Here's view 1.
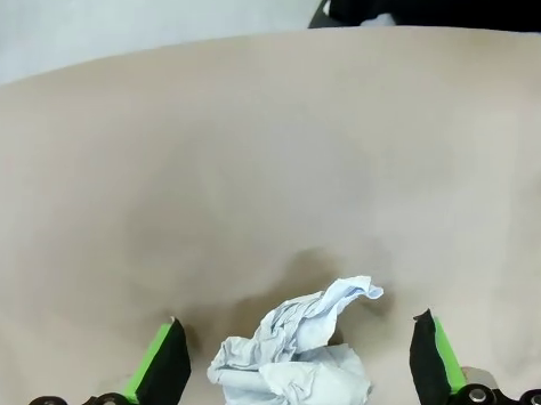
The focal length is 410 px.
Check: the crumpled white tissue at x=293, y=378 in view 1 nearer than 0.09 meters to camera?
no
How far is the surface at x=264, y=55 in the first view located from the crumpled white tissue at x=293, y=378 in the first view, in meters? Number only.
0.11
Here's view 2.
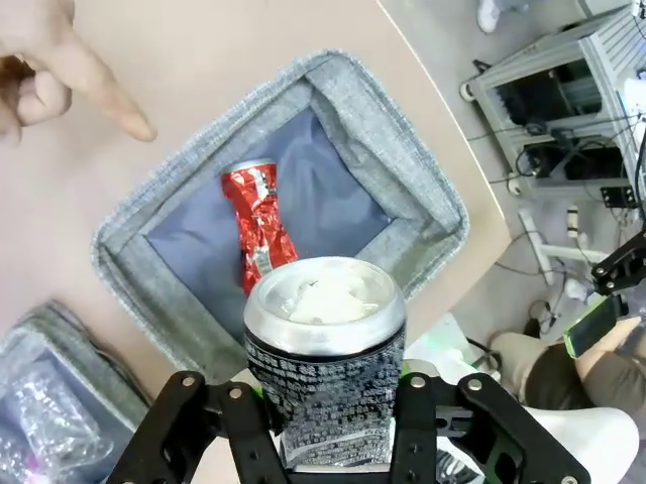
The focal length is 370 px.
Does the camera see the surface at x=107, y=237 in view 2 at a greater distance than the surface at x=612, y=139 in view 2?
no
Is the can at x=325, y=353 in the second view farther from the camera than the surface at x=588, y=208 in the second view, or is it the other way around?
surface at x=588, y=208 in the second view
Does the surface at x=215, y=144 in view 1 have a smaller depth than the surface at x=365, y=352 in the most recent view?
no
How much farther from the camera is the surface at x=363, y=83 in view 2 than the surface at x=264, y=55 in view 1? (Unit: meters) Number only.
0.17
